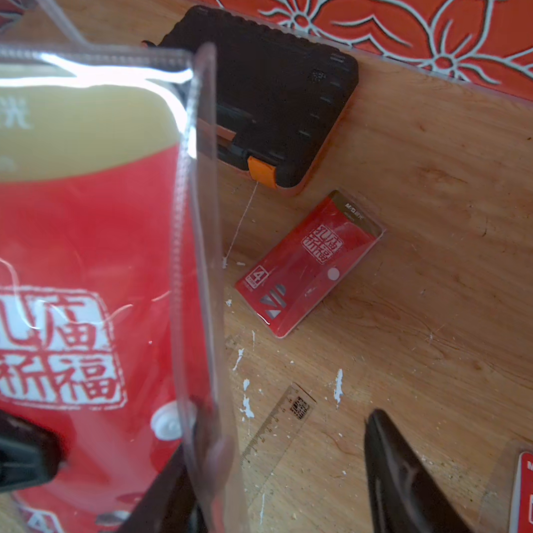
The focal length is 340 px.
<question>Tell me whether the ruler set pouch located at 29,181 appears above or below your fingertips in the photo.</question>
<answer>above</answer>
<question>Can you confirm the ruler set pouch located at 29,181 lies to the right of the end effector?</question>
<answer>no</answer>
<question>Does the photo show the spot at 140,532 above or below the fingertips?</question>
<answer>below</answer>
